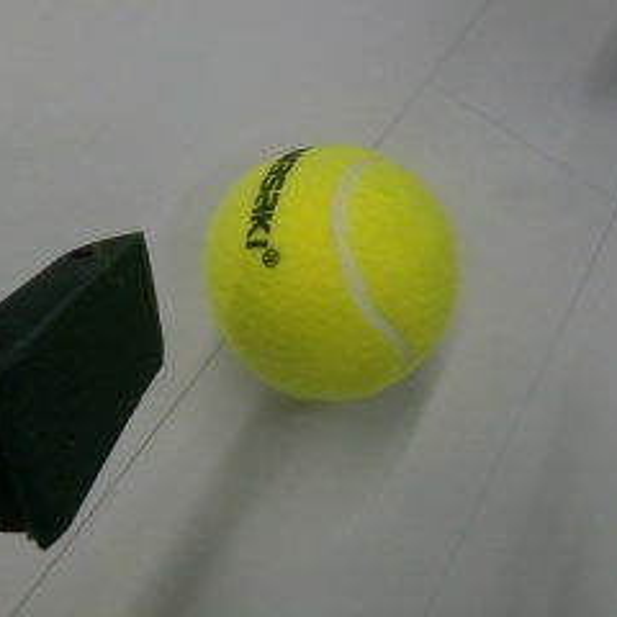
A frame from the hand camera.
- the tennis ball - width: 0.061 m
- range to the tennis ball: 0.120 m
